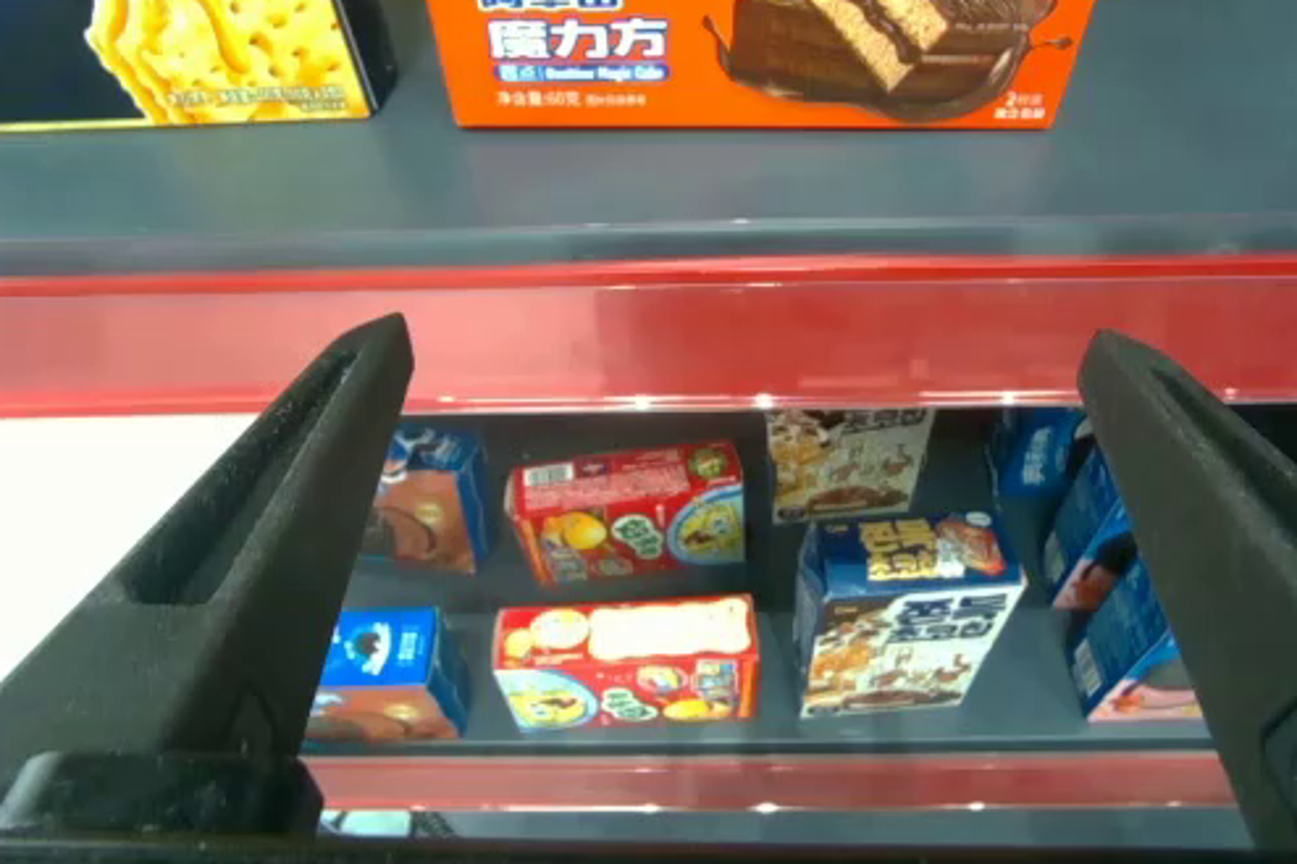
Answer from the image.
The red box at (634, 663) sits 462 mm from the camera.
Seen from the camera, the shelf lip at (1130, 776) lies at a depth of 492 mm.
The object referred to as the red box at (634, 663) is roughly 142 mm long.
